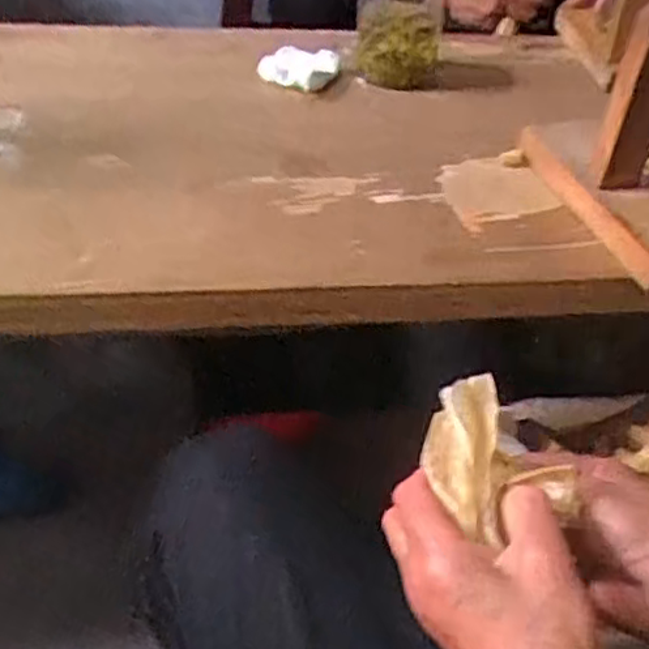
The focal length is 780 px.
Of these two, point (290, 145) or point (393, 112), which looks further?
point (393, 112)

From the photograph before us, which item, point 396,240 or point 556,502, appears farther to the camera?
point 396,240

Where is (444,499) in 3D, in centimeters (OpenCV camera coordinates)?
(5.2, 7.6, 33.6)

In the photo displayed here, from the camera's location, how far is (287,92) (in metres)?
0.627

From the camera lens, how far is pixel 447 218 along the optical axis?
0.505m

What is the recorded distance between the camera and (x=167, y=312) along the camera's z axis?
43.5cm

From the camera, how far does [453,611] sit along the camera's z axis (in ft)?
0.994

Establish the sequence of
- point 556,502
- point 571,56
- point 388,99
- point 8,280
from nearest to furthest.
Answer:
point 556,502 < point 8,280 < point 388,99 < point 571,56

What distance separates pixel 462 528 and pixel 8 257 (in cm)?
29.4

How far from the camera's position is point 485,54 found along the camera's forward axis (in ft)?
2.312

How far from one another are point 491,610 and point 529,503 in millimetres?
48

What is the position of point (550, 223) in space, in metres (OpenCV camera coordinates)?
(0.148, -0.066, 0.510)

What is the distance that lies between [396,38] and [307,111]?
0.107 metres

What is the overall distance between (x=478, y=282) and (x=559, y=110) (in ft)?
0.997

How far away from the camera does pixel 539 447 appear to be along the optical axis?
52.4cm

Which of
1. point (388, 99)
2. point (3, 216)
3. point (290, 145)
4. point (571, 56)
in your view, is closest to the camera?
point (3, 216)

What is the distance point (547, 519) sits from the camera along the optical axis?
0.314m

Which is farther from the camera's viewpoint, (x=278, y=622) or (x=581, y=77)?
(x=581, y=77)

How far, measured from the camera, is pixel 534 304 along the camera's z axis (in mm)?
468

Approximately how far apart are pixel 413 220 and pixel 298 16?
2.232 feet

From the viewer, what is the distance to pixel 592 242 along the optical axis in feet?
1.604

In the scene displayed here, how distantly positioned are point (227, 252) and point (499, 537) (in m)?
0.232

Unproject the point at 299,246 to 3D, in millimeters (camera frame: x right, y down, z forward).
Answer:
(-15, -48, 482)
